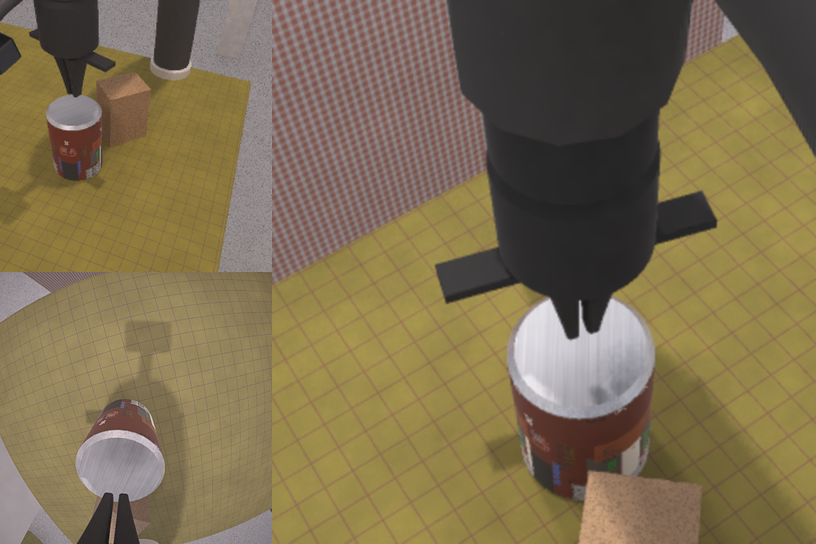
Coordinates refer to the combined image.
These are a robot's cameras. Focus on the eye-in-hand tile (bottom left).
What's the camera's distance to the can at pixel (122, 453)?
The can at pixel (122, 453) sits about 12.3 cm away.
What depth would a depth sensor at the camera report for pixel (16, 456)?
It's about 25.2 cm away.
Say the depth of pixel (196, 335).
Close to 20.1 cm.
How far off is pixel (171, 439) from whoever took this picture?
Around 24.1 cm.
Distance of pixel (137, 348) from the lens?
Close to 20.7 cm.
Compute the depth of pixel (241, 532) in camera coordinates.
Maybe 173.1 cm.
Please tell me the depth of pixel (147, 304) as seen from the camera.
19.0 cm, roughly.
